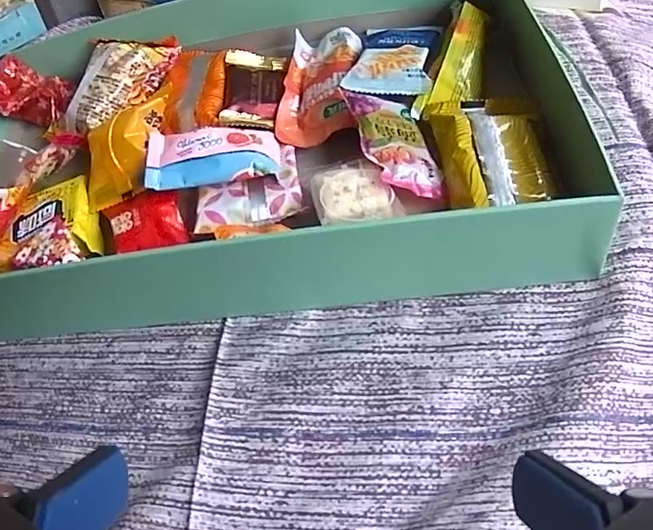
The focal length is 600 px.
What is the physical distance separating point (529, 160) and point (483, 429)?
0.449 feet

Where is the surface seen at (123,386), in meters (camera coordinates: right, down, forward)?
(-0.098, 0.058, 0.274)

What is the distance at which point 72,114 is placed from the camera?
1.188ft

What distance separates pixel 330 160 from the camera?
329 mm

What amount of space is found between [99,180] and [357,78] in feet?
0.54

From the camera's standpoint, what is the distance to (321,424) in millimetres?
247

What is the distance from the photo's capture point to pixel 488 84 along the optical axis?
0.35 m

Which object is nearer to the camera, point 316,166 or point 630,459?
point 630,459

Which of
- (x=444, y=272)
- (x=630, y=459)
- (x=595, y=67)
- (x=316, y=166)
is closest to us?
(x=630, y=459)

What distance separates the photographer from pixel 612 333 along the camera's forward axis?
245 mm

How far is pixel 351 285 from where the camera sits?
268 millimetres

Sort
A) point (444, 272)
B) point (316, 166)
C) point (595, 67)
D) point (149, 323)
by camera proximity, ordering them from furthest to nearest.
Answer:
point (595, 67) > point (316, 166) > point (149, 323) > point (444, 272)

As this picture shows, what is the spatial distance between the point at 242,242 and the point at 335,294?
54 mm

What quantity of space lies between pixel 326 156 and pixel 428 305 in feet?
0.35

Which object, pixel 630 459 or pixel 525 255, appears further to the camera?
pixel 525 255

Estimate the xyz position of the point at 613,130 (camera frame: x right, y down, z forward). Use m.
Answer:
(0.170, -0.082, 0.320)

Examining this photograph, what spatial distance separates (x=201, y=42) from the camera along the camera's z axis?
0.42 meters

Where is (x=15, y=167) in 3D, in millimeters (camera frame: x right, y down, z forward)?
(-202, -67, 349)

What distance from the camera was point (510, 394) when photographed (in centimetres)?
24.2

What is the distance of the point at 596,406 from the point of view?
0.23 meters

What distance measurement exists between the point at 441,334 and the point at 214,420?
10.9cm

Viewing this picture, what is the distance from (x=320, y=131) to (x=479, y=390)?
0.576 ft
